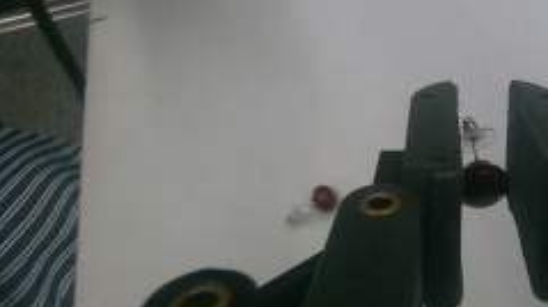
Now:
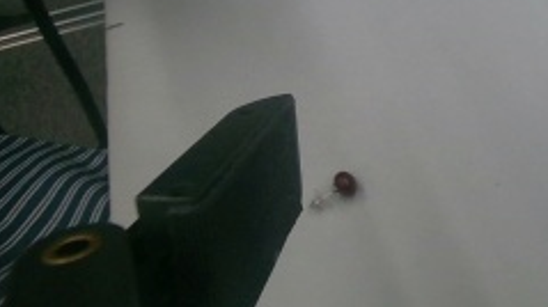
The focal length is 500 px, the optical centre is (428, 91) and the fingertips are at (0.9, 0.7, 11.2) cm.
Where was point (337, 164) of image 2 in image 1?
[316, 177]
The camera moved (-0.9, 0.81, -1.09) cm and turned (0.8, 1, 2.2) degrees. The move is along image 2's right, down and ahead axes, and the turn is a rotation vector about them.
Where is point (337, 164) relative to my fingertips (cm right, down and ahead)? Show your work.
In image 1: (316, 177)
Lens distortion: small
With the camera's turn undone = (316, 177) rotated by (-0.8, -1, -2.2) degrees = (310, 189)
Parallax in x = 310 - 337 = -27 px
Pixels from centre = 310 - 428 = -118 px
Depth = (focal length * move right - pixels from centre * move ahead) / parallax = (500 * (-0.9) - (-118) * (-1.09)) / (-27) = (-450 - 128.62) / (-27) = -578.62 / (-27) = 21.4 cm
Right of the camera = (x - centre x) * depth / focal length = (337 - 428) * 21.4 / 500 = -3.9 cm
Down from the camera = (y - centre y) * depth / focal length = (164 - 91) * 21.4 / 500 = 3.1 cm
From the fingertips = (right, down, depth) - fingertips = (-3.9, 3.1, 21.4) - (0.9, 0.7, 11.2) = (-4.8, 2.4, 10.2) cm
Is that point where the fingertips would close? no
